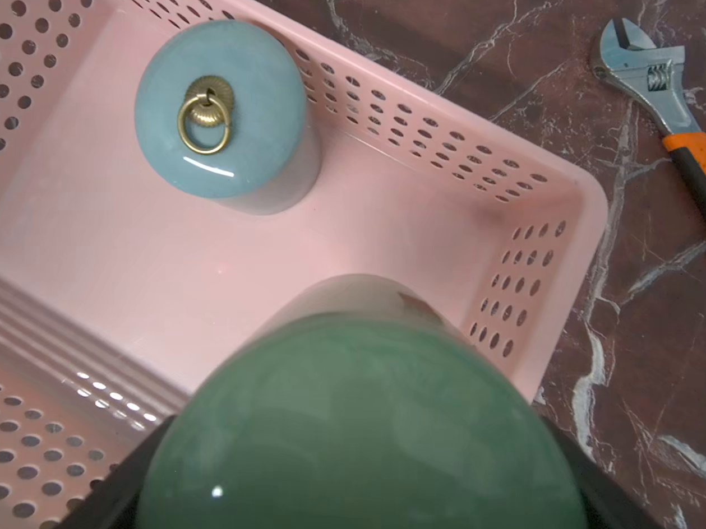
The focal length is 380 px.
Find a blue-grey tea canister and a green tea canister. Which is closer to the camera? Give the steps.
Blue-grey tea canister: at (227, 119), depth ≈ 16.1 cm
Green tea canister: at (360, 446), depth ≈ 5.9 cm
Compare the depths: 5.9 < 16.1
Answer: green tea canister
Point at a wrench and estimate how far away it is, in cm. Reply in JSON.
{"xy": [699, 167], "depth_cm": 24.3}
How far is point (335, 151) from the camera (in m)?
0.257
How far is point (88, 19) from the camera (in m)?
0.257
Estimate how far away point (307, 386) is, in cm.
6.2
